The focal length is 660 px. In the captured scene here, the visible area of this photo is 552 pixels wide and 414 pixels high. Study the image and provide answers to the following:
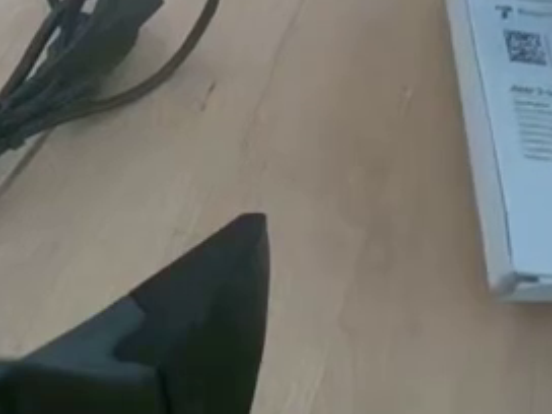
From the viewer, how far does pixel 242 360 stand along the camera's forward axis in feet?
0.301

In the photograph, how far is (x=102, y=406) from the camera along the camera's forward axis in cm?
5.5

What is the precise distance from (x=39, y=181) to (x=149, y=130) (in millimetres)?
33

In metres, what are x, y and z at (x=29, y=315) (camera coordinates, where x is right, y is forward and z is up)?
(-0.061, 0.178, -0.027)

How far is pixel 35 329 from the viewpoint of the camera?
17.7 centimetres

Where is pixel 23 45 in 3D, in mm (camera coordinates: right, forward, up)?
(-77, 212, 50)

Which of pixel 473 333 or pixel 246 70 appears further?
pixel 246 70

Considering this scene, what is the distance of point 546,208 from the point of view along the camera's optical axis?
178 millimetres

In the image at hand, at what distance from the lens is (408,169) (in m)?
0.199

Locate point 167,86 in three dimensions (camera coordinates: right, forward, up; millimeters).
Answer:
(-33, 208, 38)

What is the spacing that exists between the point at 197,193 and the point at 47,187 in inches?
1.61

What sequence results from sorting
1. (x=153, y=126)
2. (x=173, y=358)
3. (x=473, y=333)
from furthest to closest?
(x=153, y=126) > (x=473, y=333) > (x=173, y=358)

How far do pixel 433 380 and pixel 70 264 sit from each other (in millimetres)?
100

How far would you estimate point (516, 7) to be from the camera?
0.208 metres

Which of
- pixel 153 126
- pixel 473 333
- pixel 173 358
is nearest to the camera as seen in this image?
pixel 173 358

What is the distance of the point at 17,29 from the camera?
8.42 inches

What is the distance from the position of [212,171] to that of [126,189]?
2.4 centimetres

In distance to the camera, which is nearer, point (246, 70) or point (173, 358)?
point (173, 358)

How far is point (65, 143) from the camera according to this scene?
0.651ft

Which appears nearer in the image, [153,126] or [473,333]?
[473,333]

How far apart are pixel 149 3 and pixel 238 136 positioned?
46mm

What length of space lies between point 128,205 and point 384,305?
76mm

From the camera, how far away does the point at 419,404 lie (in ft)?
0.562
